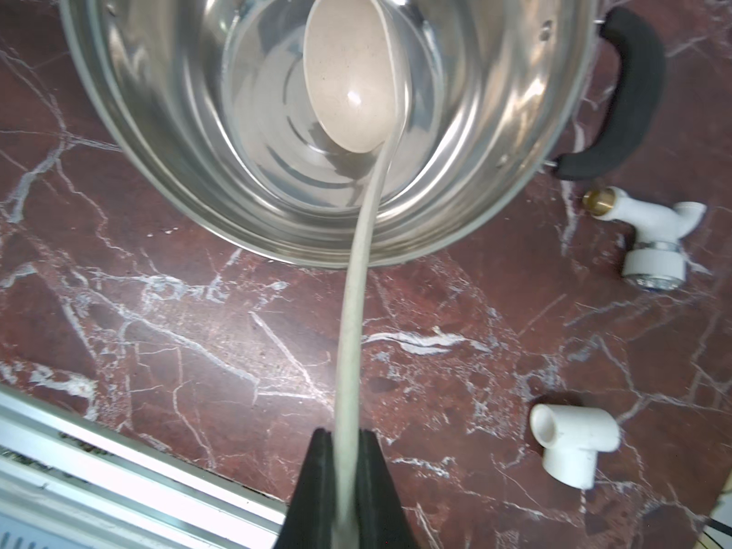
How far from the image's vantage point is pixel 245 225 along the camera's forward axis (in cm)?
16.9

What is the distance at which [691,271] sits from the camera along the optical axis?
32.3cm

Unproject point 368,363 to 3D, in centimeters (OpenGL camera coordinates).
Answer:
(0.1, -7.6, -28.6)

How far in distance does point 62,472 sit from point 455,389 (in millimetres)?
359

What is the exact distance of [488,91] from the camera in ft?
0.691

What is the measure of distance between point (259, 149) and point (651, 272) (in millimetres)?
351

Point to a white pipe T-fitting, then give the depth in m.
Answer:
(576, 442), 0.280 m

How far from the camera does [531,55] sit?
7.25 inches

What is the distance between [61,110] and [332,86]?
228 millimetres

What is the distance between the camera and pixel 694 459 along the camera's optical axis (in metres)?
0.341

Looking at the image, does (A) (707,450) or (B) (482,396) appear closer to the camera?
(B) (482,396)

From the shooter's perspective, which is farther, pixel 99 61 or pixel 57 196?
pixel 57 196

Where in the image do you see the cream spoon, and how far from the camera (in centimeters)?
[352, 84], 20.1 centimeters

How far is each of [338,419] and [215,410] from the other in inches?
9.52

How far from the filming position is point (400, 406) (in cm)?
29.4

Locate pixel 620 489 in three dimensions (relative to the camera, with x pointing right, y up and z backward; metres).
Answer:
(0.257, -0.204, -0.332)

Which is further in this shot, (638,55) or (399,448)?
(399,448)

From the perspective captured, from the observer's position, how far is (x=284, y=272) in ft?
0.886

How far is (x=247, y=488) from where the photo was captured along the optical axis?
28.6 cm

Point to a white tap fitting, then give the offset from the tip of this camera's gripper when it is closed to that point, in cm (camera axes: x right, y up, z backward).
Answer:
(649,238), offset (25.9, 7.9, -19.6)
